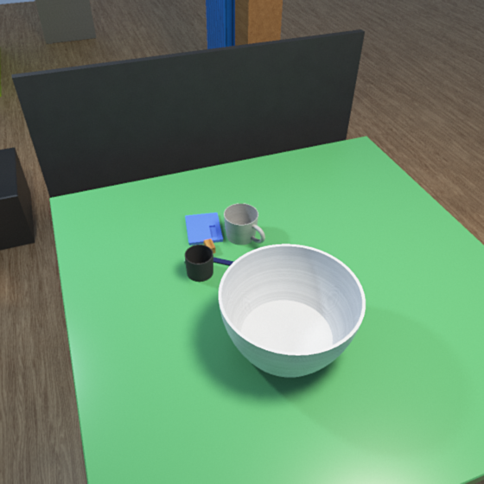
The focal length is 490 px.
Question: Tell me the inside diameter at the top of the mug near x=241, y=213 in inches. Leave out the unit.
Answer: 3

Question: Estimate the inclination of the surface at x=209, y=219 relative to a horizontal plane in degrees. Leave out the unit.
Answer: 0

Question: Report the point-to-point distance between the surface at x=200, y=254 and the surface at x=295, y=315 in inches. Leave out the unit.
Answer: 10

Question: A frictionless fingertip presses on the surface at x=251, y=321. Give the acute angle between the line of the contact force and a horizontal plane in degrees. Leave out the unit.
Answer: 89

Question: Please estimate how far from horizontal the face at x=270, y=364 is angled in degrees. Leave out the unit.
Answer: 76

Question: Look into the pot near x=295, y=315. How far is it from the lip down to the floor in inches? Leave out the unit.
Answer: 5

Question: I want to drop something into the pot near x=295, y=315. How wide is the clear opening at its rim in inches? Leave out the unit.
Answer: 10

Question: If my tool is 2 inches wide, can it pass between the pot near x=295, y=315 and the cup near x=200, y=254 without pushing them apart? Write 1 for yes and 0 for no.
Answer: 1

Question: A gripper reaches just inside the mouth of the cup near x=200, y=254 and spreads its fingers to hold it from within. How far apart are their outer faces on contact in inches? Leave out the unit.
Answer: 2

